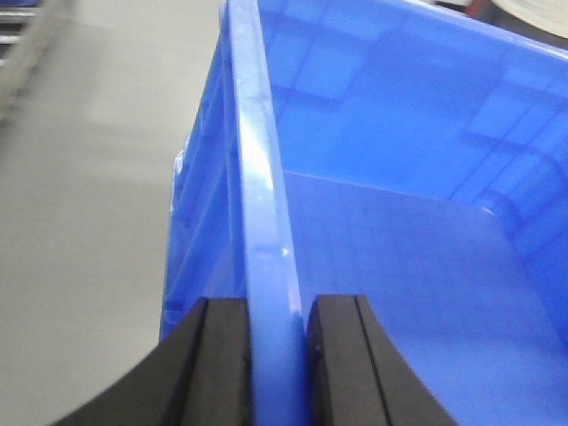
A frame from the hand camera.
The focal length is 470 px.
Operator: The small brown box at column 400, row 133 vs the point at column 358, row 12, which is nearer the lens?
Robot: Not in the image.
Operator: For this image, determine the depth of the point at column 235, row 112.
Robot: ~14.9 cm.
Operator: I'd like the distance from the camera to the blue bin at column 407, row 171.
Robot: ~40.3 cm.
